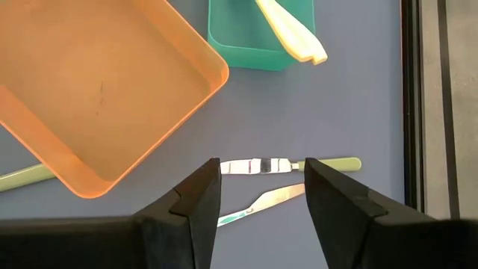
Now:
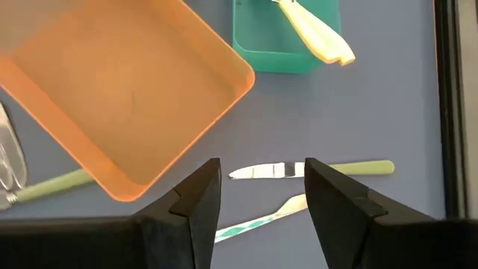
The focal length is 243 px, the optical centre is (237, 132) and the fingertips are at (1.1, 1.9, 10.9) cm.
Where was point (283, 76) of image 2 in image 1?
[257, 72]
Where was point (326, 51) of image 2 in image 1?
[300, 50]
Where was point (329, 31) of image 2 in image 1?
[304, 30]
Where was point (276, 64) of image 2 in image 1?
[251, 60]
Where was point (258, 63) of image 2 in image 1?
[232, 58]
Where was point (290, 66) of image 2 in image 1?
[264, 63]
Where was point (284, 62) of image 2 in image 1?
[259, 58]
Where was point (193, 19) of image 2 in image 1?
[166, 9]
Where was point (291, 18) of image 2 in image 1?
[266, 13]
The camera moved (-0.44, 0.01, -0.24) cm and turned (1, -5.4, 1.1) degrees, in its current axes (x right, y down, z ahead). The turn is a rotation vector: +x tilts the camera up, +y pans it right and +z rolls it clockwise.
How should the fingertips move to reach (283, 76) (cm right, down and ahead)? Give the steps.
Match in image 1: (257, 72)
Lens distortion: small
Without the rotation = (257, 72) rotated by (-1, 5.4, -1.1) degrees = (279, 75)
Shift in x = 279 - 283 = -4 px, too small to triangulate
Depth by eye: about 33.9 cm
Right of the camera = (x - centre x) * depth / focal length = (283 - 237) * 33.9 / 243 = 6.4 cm
Down from the camera = (y - centre y) * depth / focal length = (76 - 132) * 33.9 / 243 = -7.8 cm
From the fingertips = (right, down, depth) - fingertips = (6.4, -7.8, 33.9) - (1.1, 1.9, 10.9) = (5.3, -9.7, 23.0) cm
Would closing now pinch that exact spot? no
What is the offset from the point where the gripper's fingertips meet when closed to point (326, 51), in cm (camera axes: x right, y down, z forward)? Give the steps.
Match in image 1: (300, 50)
Lens distortion: small
Without the rotation = (300, 50) rotated by (-1, 5.4, -1.1) degrees = (323, 51)
Shift in x = 323 - 326 = -3 px, too small to triangulate
Depth by eye: about 25.6 cm
Right of the camera = (x - centre x) * depth / focal length = (326 - 237) * 25.6 / 243 = 9.4 cm
Down from the camera = (y - centre y) * depth / focal length = (51 - 132) * 25.6 / 243 = -8.5 cm
From the fingertips = (right, down, depth) - fingertips = (9.4, -8.5, 25.6) - (1.1, 1.9, 10.9) = (8.3, -10.4, 14.7) cm
Would closing now pinch that exact spot? no
